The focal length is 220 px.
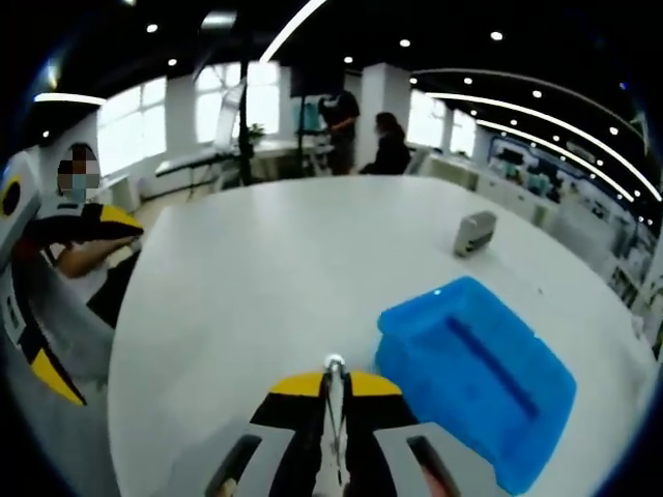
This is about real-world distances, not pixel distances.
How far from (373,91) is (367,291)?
4.145m

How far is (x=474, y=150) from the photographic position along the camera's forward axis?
449.9cm

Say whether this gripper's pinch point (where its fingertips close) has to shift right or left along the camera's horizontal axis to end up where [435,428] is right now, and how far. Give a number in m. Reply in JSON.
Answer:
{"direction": "right", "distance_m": 0.028}

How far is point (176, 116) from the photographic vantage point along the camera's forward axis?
2430mm

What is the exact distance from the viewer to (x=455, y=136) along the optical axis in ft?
14.311

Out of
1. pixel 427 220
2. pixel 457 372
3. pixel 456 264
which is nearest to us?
pixel 457 372

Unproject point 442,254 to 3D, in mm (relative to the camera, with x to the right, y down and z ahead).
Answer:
(178, -16, 328)

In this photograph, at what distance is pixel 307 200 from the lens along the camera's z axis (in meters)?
0.490

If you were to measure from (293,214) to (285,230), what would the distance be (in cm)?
7.2

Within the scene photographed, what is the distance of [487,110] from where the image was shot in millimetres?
3399

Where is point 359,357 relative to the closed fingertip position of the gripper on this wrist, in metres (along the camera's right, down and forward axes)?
(0.017, 0.018, 0.048)

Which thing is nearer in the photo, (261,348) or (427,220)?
(261,348)

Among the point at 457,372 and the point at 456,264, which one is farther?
the point at 456,264

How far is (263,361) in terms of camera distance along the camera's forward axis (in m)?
0.162

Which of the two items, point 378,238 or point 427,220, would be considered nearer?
point 378,238

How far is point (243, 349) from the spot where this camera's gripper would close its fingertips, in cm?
9.5

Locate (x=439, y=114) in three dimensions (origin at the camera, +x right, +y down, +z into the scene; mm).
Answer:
(2653, -3776, 4097)

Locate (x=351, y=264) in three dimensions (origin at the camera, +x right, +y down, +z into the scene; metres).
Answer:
(0.022, 0.001, 0.286)

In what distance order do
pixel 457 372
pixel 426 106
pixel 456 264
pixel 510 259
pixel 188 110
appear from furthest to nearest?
pixel 426 106, pixel 188 110, pixel 510 259, pixel 456 264, pixel 457 372

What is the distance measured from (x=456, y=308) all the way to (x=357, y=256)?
0.152 metres

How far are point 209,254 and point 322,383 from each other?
0.277 m

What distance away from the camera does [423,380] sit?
113 mm

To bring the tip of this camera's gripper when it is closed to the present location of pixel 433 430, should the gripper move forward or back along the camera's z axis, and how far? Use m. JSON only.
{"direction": "back", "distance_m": 0.077}

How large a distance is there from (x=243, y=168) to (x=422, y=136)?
16.668 feet

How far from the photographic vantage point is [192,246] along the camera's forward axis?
0.986 ft

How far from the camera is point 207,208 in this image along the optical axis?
442 millimetres

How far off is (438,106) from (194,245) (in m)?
6.073
